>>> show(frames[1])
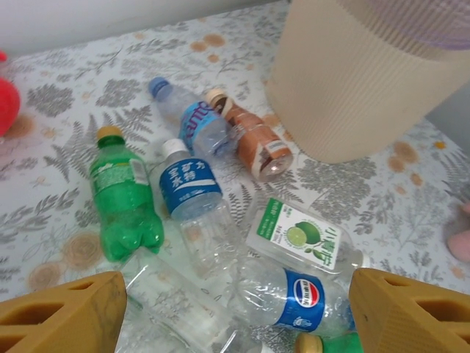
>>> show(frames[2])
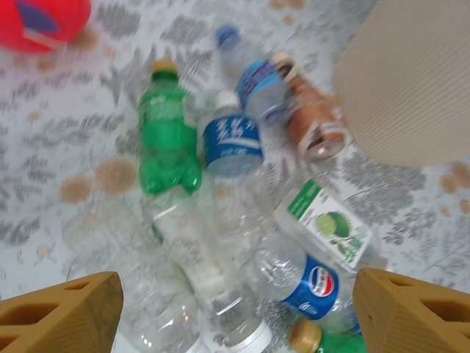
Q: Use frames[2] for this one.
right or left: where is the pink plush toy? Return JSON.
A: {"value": "left"}
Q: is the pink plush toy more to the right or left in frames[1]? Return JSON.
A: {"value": "right"}
